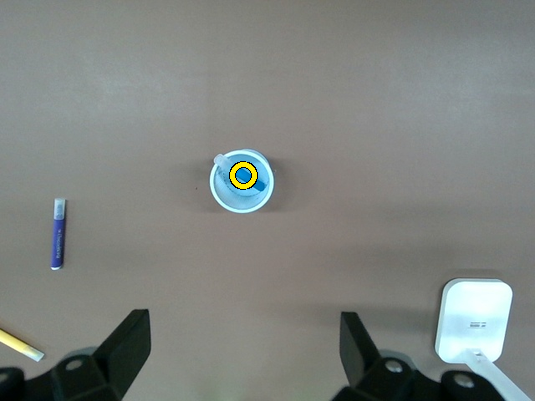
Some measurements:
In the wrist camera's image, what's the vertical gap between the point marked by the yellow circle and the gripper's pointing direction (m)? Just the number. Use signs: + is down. -0.062
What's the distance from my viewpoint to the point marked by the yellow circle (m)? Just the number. 0.487
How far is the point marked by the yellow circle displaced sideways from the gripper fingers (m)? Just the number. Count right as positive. -0.025
